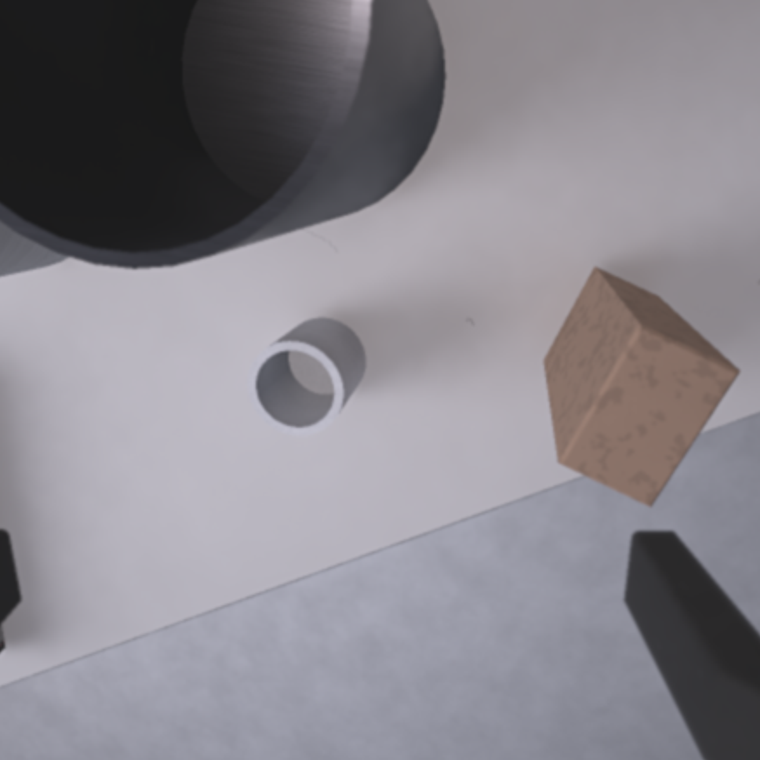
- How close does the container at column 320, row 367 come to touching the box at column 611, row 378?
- ~2.5 in.
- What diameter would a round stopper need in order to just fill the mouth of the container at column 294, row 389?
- ~1.0 in.
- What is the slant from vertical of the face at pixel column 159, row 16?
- ~0 deg.
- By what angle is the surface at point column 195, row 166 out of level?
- ~90 deg.
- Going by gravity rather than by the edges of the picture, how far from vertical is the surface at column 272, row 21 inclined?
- ~90 deg.
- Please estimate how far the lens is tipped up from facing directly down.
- ~22 deg.
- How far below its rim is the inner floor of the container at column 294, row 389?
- ~1.2 in.
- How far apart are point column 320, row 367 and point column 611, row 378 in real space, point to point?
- ~4.8 in.
